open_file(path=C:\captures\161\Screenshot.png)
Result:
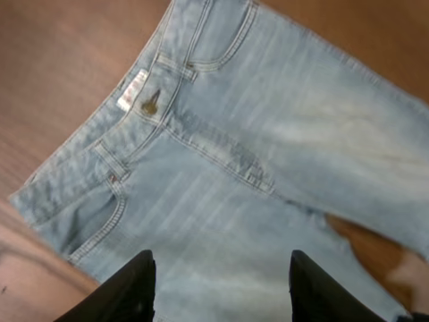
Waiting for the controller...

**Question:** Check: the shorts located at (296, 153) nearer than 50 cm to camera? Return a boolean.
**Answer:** True

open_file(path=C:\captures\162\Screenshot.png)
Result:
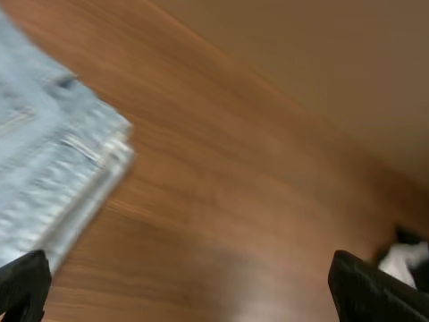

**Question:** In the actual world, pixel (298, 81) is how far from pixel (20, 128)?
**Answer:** 53.8 cm

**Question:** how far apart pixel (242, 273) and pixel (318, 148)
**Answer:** 36.5 cm

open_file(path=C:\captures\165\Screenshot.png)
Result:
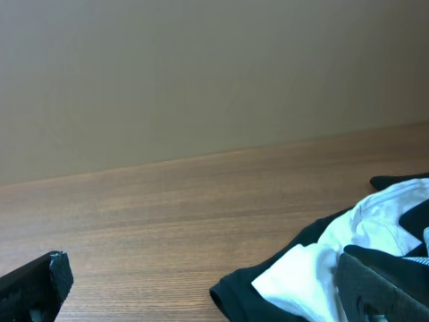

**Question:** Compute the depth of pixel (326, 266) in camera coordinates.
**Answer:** 27.9 cm

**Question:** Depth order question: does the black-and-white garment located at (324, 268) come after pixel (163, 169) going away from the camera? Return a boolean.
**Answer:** False

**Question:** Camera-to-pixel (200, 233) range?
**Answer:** 40.6 cm

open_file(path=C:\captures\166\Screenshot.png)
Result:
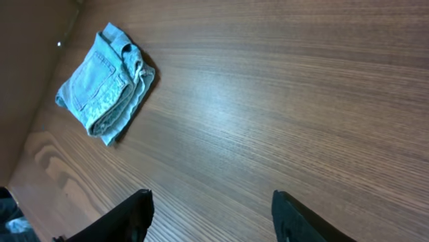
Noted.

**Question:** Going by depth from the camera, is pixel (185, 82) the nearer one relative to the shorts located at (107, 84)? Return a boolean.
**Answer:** True

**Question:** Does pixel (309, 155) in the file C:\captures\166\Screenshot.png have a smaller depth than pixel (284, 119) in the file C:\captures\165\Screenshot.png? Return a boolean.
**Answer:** True

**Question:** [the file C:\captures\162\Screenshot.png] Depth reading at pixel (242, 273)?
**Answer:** 40.3 cm

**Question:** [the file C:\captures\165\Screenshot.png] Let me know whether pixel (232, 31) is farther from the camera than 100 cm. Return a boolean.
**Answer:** False

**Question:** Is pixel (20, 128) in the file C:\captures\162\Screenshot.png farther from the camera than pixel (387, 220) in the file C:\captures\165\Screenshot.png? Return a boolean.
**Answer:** False

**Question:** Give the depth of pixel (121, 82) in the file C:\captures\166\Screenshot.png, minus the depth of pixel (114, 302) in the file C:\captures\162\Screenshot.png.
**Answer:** 14.7 cm

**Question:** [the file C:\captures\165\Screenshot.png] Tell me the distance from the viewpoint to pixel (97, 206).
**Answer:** 53.2 cm

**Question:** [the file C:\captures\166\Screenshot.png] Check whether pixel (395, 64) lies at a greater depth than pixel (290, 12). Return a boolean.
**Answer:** False

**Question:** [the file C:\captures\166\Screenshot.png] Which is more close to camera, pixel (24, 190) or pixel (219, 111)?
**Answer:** Pixel (219, 111)

